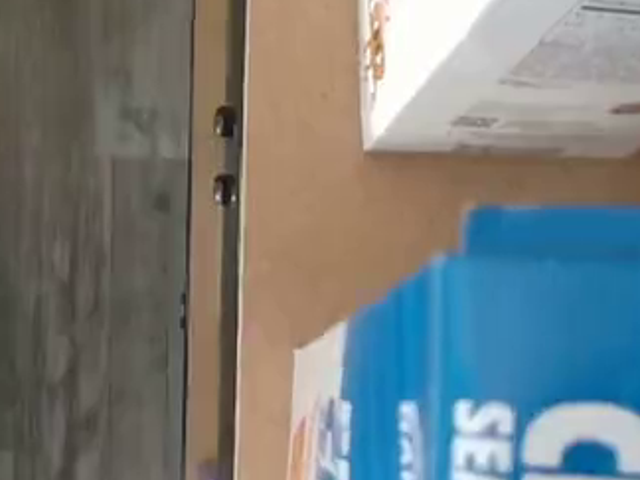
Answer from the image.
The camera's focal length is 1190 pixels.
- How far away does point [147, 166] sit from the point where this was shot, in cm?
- About 102.6 cm from the camera.
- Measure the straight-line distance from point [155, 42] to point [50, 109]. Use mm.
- Somewhere around 106 mm.
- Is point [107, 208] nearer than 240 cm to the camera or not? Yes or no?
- Yes.
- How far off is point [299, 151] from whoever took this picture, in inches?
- About 12.2 in.
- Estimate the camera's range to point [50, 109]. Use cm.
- 102.1 cm or so.
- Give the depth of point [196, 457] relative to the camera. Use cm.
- Estimated at 93.3 cm.
